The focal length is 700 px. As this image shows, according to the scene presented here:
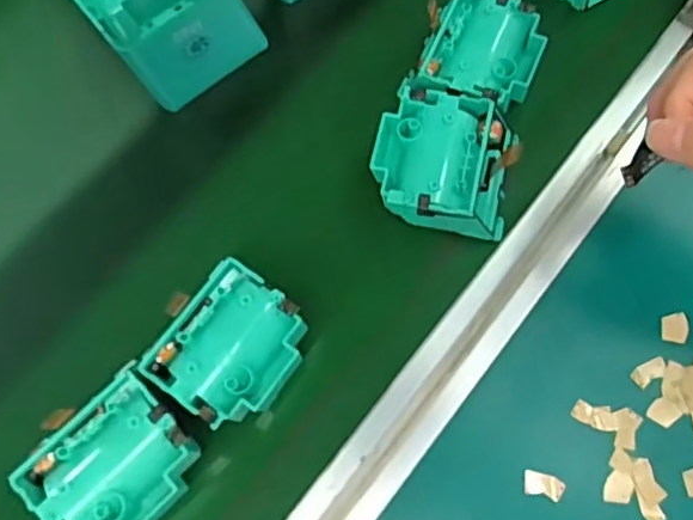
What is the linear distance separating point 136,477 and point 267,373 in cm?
7.8

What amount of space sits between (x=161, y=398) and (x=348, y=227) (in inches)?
5.86

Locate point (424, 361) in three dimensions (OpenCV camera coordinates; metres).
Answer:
(0.045, 0.056, 0.393)

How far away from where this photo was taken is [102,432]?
37.5 cm

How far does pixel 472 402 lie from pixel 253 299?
0.131 metres

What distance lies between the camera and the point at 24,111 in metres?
0.528

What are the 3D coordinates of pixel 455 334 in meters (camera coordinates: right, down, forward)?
(0.063, 0.042, 0.393)

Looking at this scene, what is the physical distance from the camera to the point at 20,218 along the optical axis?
529mm

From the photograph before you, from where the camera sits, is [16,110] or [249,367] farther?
[16,110]

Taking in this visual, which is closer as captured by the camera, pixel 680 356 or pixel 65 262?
pixel 680 356

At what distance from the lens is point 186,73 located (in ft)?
1.431

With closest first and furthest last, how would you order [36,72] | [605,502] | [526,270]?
[605,502]
[526,270]
[36,72]

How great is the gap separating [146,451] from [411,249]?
18.1cm

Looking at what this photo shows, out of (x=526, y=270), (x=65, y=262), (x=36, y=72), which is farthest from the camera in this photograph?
(x=36, y=72)

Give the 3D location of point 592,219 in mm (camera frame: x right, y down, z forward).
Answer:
(146, -24, 400)

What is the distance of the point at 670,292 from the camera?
0.383 meters

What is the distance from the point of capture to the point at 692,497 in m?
0.355

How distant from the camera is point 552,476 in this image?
0.365 meters

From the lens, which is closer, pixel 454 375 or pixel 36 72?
pixel 454 375

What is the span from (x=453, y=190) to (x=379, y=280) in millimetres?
77

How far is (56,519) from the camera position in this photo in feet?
1.193

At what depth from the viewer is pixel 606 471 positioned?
1.189 ft

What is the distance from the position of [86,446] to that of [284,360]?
4.16 inches
